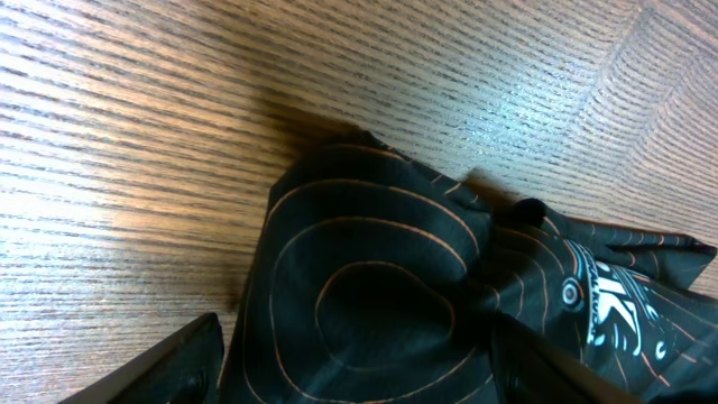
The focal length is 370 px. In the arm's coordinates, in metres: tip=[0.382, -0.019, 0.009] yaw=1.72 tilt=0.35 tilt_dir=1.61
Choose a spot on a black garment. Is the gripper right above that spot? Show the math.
Black garment: at (393, 263)
Where the gripper would land: (356, 331)
Error right in the picture ≈ 0.007 m
Error up in the picture ≈ 0.024 m
Picture right, in the arm's axes = (cos(yaw), sin(yaw)) = (cos(1.72), sin(1.72)) = (-0.149, 0.989)
Picture up, in the arm's axes = (-sin(yaw), cos(yaw)) = (-0.989, -0.149)
Move = error right · picture right + error up · picture up = 0.007 · (-0.149, 0.989) + 0.024 · (-0.989, -0.149) = (-0.025, 0.003) m
New position = tip + move = (0.382, -0.019) + (-0.025, 0.003) = (0.357, -0.016) m
Distance to move = √((-0.025)² + 0.003²) = 0.025 m
Lined up (within 0.02 m)? 0.025 ≥ 0.02, so no
